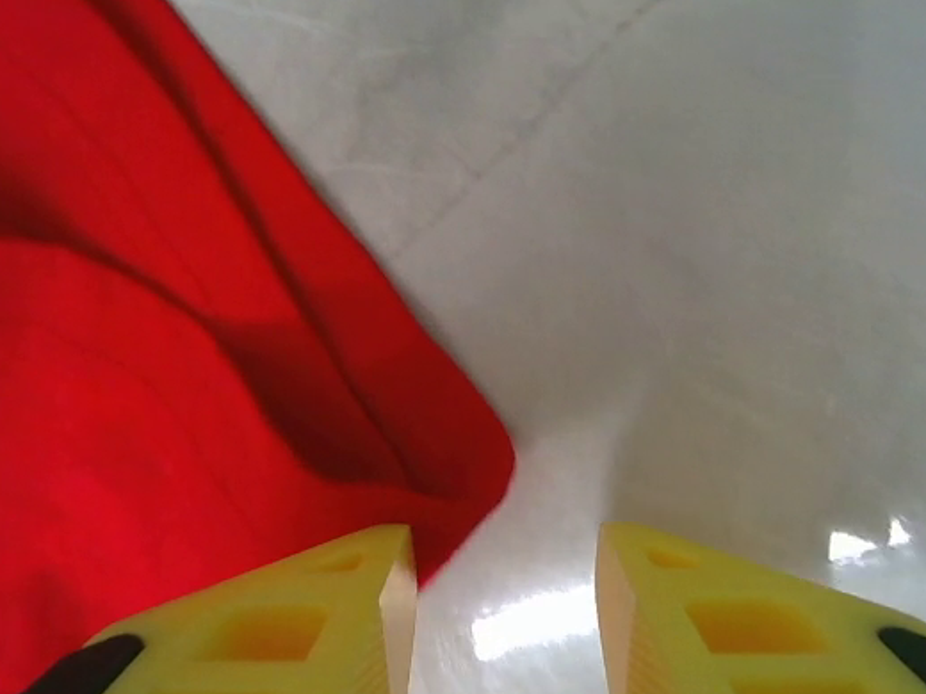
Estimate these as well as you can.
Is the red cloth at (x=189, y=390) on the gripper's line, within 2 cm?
Nope
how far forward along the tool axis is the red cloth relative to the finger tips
Around 2.3 cm forward.
